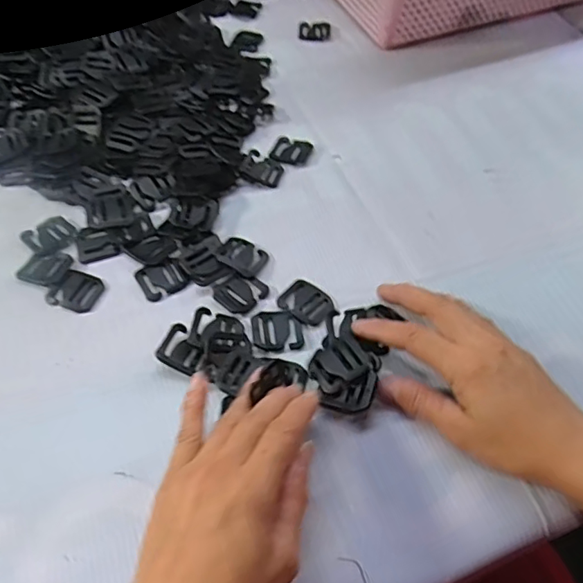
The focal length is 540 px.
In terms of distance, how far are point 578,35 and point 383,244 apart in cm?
39.9

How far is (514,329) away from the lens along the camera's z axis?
15.03 inches

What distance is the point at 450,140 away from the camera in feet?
1.635

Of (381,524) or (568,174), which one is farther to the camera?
(568,174)

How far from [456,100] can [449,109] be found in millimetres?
16

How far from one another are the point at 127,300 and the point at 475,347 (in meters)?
0.236

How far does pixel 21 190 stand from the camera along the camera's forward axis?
1.465 feet

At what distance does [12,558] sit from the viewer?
288 mm

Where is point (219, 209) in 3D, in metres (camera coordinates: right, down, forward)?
(-0.058, -0.065, 0.432)

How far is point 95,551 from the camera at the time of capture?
0.955 feet

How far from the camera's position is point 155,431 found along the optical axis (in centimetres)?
33.2

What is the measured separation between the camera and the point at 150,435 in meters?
0.331

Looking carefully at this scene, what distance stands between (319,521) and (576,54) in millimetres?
560

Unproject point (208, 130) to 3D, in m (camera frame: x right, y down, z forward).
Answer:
(-0.072, -0.140, 0.470)

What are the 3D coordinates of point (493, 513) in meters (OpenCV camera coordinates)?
(0.114, 0.126, 0.306)

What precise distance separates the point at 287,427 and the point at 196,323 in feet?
0.364

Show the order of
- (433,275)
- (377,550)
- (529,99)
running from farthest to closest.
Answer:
(529,99) → (433,275) → (377,550)

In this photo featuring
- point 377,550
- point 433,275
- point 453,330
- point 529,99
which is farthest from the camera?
point 529,99

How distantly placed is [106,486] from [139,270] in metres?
0.153

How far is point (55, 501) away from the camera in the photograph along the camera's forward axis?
30.6cm

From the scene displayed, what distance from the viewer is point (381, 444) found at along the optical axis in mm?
329

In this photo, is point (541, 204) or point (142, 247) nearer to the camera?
point (142, 247)

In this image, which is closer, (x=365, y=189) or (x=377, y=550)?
(x=377, y=550)
